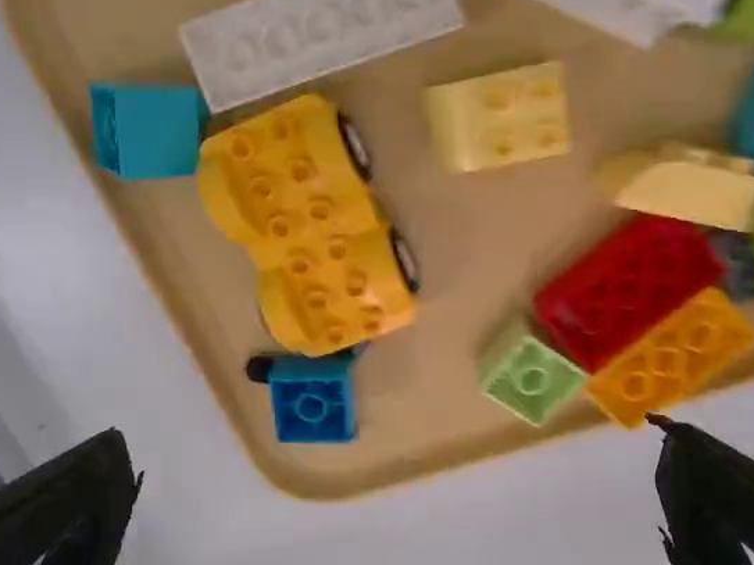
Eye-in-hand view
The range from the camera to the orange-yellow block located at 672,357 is twenty-one centimetres.
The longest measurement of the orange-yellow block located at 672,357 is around six centimetres.
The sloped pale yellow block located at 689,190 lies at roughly eighteen centimetres from the camera.
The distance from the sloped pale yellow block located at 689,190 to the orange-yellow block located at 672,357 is seven centimetres.
